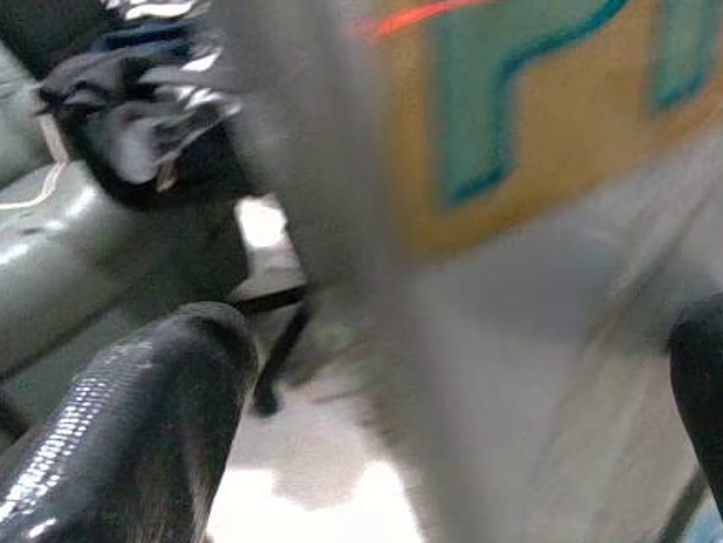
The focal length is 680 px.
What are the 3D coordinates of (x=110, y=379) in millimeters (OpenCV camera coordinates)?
(-26, 11, 71)

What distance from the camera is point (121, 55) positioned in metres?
0.914

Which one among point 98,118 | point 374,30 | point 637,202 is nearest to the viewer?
point 374,30

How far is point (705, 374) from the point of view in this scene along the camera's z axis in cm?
8.1

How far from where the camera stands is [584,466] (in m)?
0.104

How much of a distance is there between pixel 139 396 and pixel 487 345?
43mm

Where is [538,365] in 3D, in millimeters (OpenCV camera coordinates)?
(25, 13, 92)

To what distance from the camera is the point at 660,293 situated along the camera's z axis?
0.094m

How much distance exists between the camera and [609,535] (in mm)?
116

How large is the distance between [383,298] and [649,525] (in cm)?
7.8

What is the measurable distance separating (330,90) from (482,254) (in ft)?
0.089

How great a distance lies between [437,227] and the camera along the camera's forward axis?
0.251ft

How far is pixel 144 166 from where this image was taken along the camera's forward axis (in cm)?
93.6

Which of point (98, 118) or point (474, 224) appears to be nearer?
point (474, 224)

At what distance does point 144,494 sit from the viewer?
0.065 metres

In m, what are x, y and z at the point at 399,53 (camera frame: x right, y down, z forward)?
(0.004, -0.022, 0.067)

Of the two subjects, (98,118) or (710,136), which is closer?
(710,136)

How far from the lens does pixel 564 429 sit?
0.099m

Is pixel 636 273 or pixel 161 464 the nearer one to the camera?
pixel 161 464

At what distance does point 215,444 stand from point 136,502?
2.2cm

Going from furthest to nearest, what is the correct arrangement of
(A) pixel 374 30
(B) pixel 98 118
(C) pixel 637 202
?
(B) pixel 98 118 → (C) pixel 637 202 → (A) pixel 374 30

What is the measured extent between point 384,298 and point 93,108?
93.7cm

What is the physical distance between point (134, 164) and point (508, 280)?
0.921 m
